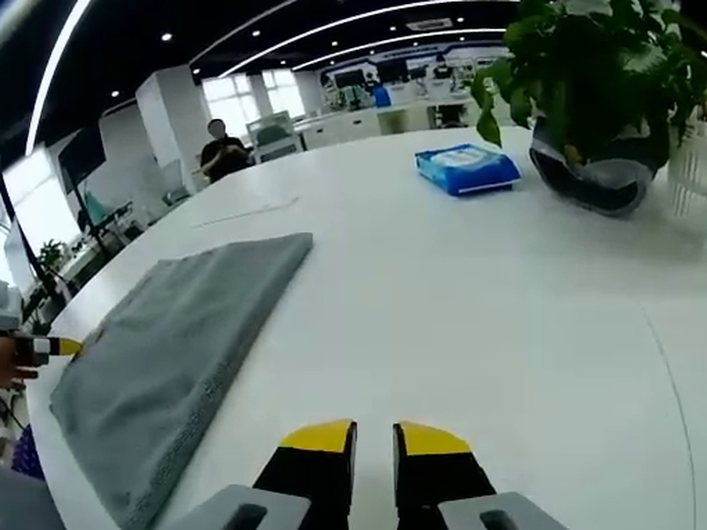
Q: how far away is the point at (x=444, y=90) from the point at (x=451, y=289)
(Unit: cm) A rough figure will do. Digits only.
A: 317
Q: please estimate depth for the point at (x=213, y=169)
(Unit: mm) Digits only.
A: 2520
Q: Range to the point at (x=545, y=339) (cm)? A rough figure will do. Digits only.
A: 15
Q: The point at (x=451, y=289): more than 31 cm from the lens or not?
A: no
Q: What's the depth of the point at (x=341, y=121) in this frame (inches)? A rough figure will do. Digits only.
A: 100
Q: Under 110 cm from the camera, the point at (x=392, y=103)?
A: no
